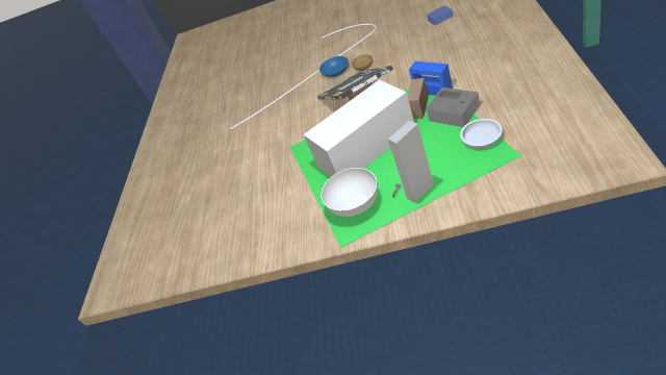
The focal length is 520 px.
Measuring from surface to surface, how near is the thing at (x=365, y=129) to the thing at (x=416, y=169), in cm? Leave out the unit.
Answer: 13.0
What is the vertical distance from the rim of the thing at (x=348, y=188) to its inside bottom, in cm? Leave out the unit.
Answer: 4.1
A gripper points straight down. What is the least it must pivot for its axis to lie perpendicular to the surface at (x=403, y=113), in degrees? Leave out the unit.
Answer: 90
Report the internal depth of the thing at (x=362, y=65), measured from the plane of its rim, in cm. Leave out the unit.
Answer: 1.3
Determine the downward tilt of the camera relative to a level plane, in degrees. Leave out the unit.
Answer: 42
